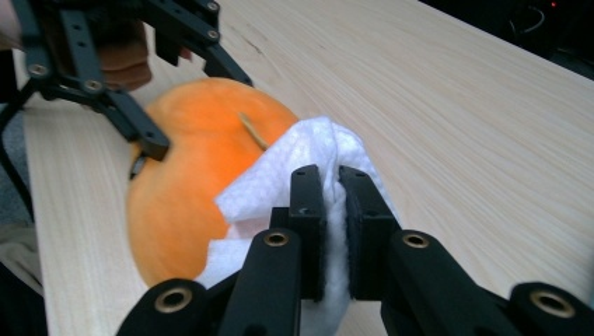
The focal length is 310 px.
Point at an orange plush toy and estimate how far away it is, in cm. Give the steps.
Pixel: (219, 119)
Endpoints: (133, 256), (240, 85)
Span in pixels = √((240 - 133)² + (256 - 85)²) = 202 px
True span ≈ 9.5 cm
Distance from the camera = focal length × true span / span in pixels = 310 × 9.5 / 202 = 14.6 cm
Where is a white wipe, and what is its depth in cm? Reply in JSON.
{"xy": [318, 143], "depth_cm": 10.3}
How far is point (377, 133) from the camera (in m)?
0.302
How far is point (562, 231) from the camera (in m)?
0.235
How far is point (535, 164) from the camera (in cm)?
28.3
